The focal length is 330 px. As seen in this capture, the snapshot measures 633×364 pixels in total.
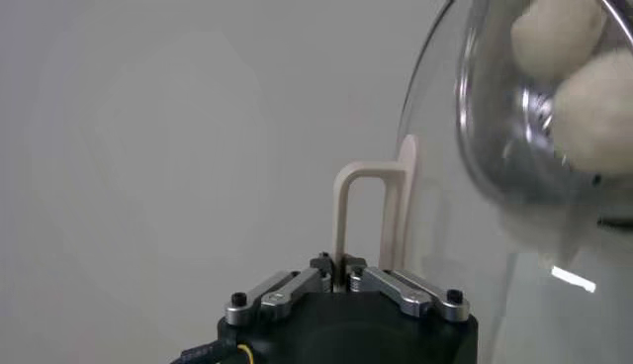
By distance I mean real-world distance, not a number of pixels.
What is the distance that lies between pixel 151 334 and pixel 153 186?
0.884 ft

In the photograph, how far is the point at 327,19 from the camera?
486mm

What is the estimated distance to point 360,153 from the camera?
1.712ft

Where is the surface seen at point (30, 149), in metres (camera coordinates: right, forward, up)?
(-0.477, 0.530, 0.058)

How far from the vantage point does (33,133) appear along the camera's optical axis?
1.730 ft

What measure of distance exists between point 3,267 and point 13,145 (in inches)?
8.20

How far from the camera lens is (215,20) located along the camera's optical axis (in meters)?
0.498

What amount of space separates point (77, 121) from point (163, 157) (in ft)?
0.505

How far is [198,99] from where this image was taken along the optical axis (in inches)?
20.42

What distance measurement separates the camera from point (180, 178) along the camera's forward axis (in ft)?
1.761

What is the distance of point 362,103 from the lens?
508 millimetres

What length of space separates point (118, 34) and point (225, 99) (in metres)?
0.197

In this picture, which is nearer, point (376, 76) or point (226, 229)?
point (376, 76)

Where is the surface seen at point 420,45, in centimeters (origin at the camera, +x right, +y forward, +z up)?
(15.3, 49.0, 21.1)

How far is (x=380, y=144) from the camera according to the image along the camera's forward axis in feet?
1.702

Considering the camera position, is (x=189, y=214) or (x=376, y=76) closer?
(x=376, y=76)

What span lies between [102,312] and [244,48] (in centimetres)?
51.5

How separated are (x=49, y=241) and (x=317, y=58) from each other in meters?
0.544

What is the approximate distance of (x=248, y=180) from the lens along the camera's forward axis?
534 mm

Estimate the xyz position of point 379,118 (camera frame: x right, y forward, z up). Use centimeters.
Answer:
(9.4, 51.1, 10.5)
